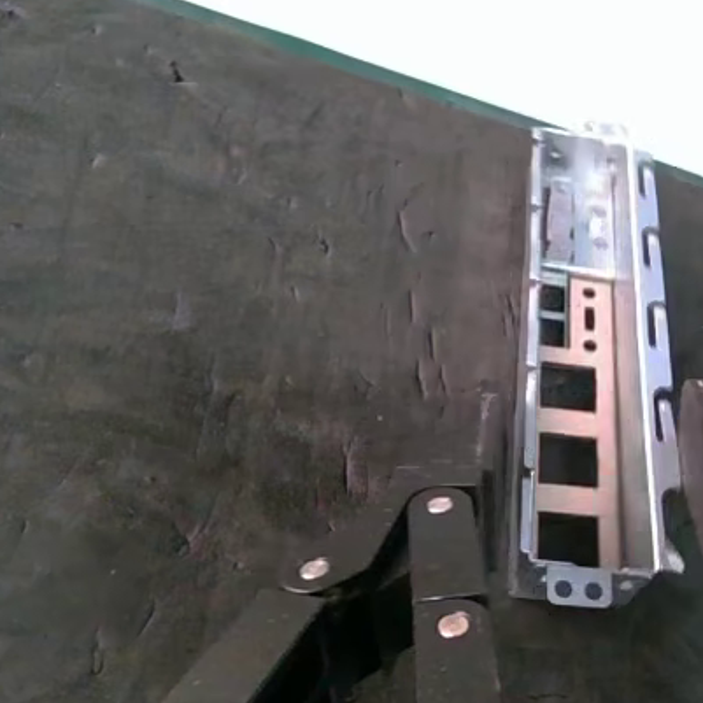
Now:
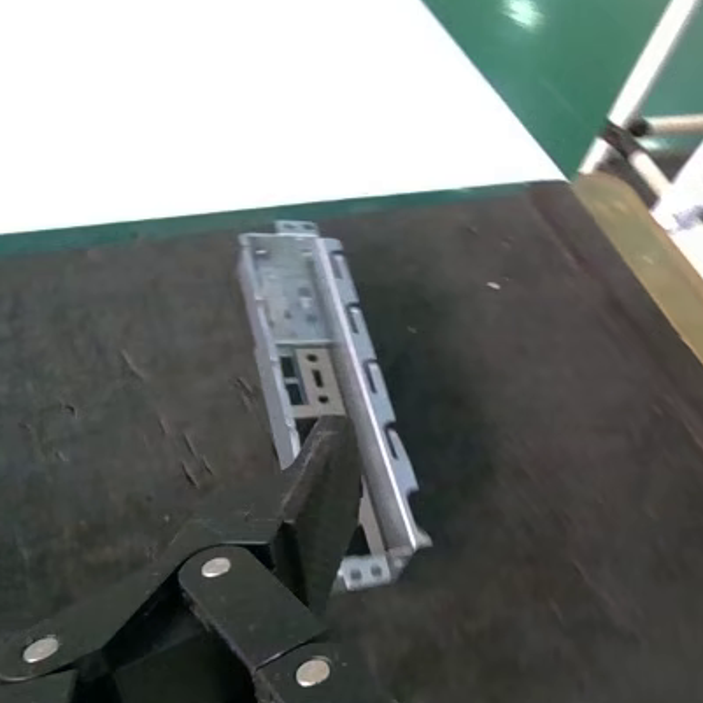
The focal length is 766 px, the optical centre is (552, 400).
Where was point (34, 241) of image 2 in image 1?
[354, 66]
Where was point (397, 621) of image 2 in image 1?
[591, 667]
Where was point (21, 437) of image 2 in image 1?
[264, 253]
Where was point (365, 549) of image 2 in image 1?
[592, 559]
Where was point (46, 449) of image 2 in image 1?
[284, 278]
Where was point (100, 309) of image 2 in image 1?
[396, 158]
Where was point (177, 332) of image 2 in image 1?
[464, 217]
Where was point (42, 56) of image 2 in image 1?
out of view
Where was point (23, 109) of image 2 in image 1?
out of view
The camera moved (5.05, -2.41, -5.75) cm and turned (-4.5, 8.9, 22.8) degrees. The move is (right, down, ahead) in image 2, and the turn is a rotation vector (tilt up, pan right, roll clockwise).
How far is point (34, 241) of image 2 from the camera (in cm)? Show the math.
Same point in image 1: (354, 66)
Lens distortion: small
Without the rotation = (354, 66) rotated by (4.5, -8.9, -22.8) degrees = (72, 107)
Parallax in y = 107 - 241 = -134 px
Pixels from centre = 107 - 400 = -293 px
Depth = (focal length · move down - pixels from centre · move ahead) / parallax = (766 · (-2.41) - (-293) · (-5.75)) / (-134) = (-1846.06 - 1684.75) / (-134) = -3530.81 / (-134) = 26.3 cm
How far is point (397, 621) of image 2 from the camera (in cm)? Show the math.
Same point in image 1: (591, 667)
Lens distortion: small
Without the rotation = (591, 667) rotated by (4.5, -8.9, -22.8) degrees = (561, 590)
Parallax in x = 561 - 397 = 164 px
Pixels from centre = 561 - 552 = 9 px
Depth = (focal length · move right - pixels from centre · move ahead) / parallax = (766 · 5.05 - 9 · (-5.75)) / 164 = (3868.3 - (-51.75)) / 164 = 3920.05 / 164 = 23.9 cm
